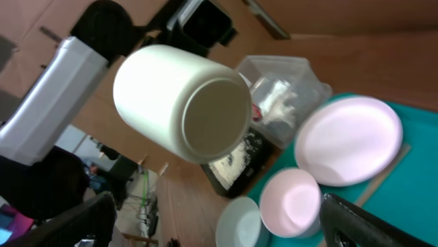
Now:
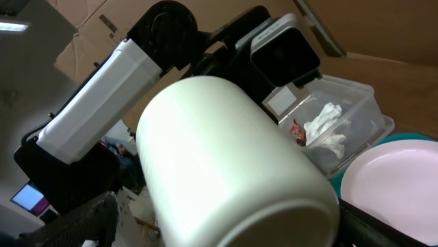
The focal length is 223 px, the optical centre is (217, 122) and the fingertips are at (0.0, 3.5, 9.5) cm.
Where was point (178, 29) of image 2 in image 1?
[116, 22]
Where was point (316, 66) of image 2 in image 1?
[230, 26]
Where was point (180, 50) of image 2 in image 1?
[120, 40]
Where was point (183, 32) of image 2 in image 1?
[120, 24]
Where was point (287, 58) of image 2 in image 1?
[208, 23]
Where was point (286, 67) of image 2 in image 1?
[209, 30]
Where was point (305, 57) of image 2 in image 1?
[221, 20]
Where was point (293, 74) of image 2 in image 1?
[215, 35]
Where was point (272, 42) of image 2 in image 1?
[194, 15]
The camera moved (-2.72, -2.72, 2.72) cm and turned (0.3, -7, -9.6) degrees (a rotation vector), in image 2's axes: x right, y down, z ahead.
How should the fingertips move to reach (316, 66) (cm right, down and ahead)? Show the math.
In image 1: (230, 26)
Lens distortion: small
Corrected for the turn = (230, 26) rotated by (-0.3, 7, 9.6) degrees = (274, 31)
Parallax in x = 274 - 316 = -42 px
Pixels from centre = 274 - 217 = 57 px
Depth = (focal length * move right - pixels from centre * move ahead) / parallax = (223 * (-2.72) - 57 * 2.72) / (-42) = (-606.56 - 155.04) / (-42) = -761.6 / (-42) = 18.1 cm
Right of the camera = (x - centre x) * depth / focal length = (316 - 217) * 18.1 / 223 = 8.0 cm
Down from the camera = (y - centre y) * depth / focal length = (66 - 122) * 18.1 / 223 = -4.5 cm
Offset = (right, down, depth) - fingertips = (8.0, -4.5, 18.1) - (0.0, 3.5, 9.5) = (8.0, -8.0, 8.6) cm
Between the fingers? no
